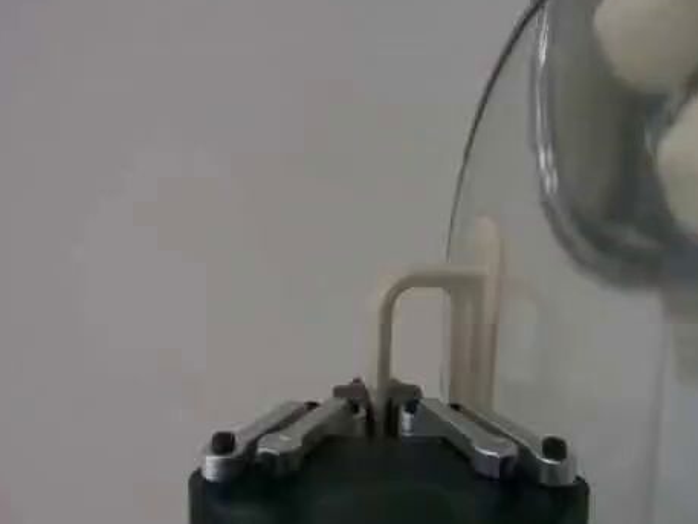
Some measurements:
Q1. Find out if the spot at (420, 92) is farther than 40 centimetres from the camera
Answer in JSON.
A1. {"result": true}

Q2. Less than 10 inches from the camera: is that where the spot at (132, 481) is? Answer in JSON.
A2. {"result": false}

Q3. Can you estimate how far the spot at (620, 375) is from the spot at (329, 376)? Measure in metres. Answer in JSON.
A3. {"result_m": 0.313}

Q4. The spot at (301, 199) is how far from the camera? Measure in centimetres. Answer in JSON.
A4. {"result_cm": 54.5}

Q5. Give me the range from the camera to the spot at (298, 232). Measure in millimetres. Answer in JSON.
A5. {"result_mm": 549}

